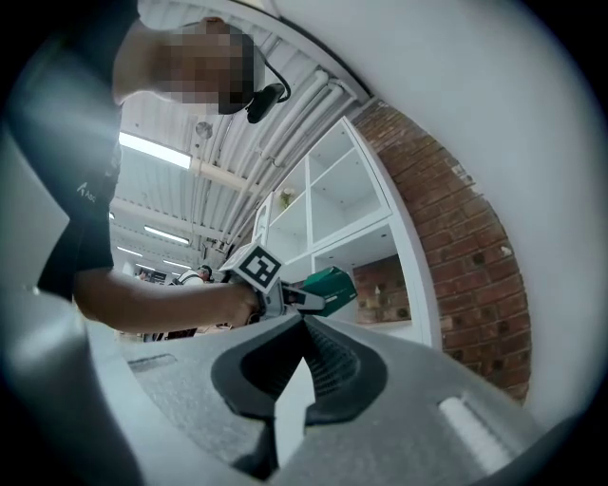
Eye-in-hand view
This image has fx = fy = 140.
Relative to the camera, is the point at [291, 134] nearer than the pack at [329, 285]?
no

